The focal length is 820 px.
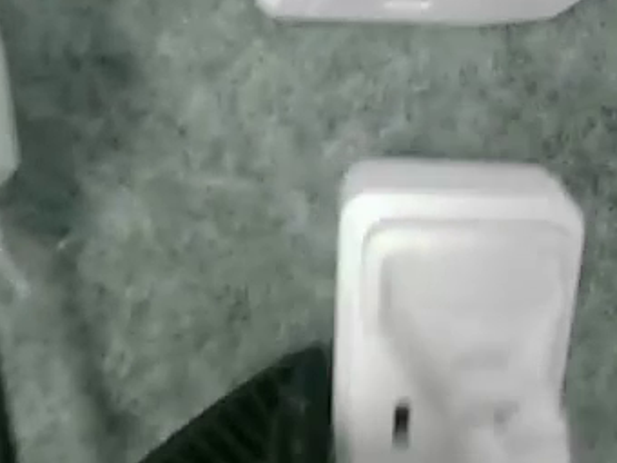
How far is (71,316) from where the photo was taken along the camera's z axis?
11.7cm

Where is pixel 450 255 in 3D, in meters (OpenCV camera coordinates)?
(0.017, 0.003, 0.094)

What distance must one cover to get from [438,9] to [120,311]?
62mm

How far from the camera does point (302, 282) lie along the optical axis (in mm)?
125

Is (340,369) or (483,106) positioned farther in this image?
(483,106)

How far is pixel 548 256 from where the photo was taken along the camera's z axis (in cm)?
9.5

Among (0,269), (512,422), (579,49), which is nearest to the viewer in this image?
(512,422)

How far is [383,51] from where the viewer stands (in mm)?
126

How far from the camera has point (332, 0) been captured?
0.365ft

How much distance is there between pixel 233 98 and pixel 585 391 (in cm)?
7.7

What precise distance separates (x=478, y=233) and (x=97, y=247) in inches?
2.11

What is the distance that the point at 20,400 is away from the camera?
0.379 ft

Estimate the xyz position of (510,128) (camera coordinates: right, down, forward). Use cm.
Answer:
(3.3, -1.7, 13.2)

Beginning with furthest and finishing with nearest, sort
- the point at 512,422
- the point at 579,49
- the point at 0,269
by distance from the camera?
the point at 579,49, the point at 0,269, the point at 512,422

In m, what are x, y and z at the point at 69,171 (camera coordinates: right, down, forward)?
(-0.032, -0.008, 0.115)

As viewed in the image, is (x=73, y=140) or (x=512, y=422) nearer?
(x=512, y=422)

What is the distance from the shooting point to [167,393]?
0.396 feet

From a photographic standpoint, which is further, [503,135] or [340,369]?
[503,135]

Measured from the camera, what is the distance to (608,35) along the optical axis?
0.136m

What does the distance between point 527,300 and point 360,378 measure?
0.023m

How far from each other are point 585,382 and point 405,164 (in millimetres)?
60

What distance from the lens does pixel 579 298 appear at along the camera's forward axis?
0.137m

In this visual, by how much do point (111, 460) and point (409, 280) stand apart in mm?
53
